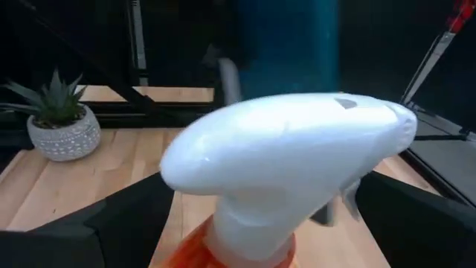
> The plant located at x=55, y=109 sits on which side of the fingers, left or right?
left
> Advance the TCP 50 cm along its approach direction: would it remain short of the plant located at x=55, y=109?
no
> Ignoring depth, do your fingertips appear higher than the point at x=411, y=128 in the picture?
no
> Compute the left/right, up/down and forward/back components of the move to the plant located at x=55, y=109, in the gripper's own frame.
left by 28.3 cm, down by 3.1 cm, forward by 24.7 cm
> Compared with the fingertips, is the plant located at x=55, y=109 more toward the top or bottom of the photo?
top
